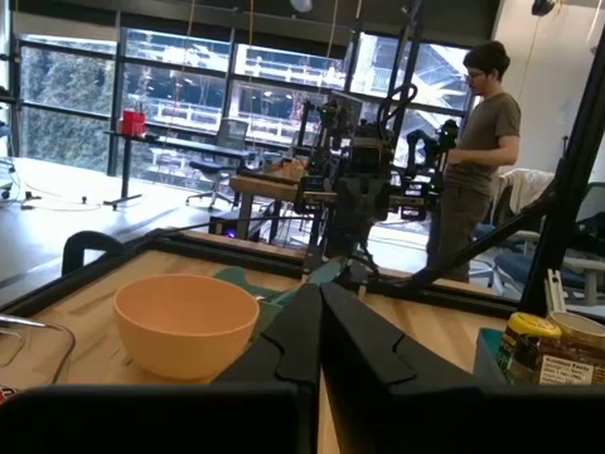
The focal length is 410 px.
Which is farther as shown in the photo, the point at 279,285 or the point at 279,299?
the point at 279,285

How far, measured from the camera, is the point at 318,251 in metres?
0.809

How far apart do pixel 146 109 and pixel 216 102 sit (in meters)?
0.825

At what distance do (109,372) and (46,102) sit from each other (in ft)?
17.726

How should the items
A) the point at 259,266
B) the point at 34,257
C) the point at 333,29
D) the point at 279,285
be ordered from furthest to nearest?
the point at 333,29 > the point at 34,257 > the point at 259,266 > the point at 279,285

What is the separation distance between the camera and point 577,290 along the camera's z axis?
8.120 feet

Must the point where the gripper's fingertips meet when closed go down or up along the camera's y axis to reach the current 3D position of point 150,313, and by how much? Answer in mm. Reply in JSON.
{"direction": "down", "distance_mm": 78}

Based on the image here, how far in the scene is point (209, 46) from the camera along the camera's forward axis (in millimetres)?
4531

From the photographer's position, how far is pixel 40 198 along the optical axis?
400.5cm

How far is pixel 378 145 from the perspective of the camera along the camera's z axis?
23.81 inches

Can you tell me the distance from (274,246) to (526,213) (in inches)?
20.25

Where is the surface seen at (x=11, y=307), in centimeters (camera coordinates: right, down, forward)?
(-34.0, 9.4, 45.9)

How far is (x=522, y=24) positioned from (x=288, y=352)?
4811 mm

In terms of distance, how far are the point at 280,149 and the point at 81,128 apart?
7.831 ft

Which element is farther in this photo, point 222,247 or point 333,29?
point 333,29

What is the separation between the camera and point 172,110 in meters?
4.633

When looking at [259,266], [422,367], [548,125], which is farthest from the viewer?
[548,125]

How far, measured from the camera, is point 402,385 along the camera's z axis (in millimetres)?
58

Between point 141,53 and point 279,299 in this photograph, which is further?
point 141,53

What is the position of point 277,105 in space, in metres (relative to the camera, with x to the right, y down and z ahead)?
(-0.278, -1.359, 4.571)

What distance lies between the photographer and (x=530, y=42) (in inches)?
154.77

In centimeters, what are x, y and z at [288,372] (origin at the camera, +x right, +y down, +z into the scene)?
(-0.2, 2.2, 6.1)

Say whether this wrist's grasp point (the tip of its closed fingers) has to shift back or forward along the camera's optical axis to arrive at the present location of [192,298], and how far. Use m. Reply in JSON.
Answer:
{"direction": "forward", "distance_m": 0.378}

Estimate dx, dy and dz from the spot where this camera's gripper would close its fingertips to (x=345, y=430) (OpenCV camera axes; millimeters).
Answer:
(3, 19, -31)

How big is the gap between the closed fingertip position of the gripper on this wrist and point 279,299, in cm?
44.9

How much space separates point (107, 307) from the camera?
53.5 cm

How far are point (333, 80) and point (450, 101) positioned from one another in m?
1.316
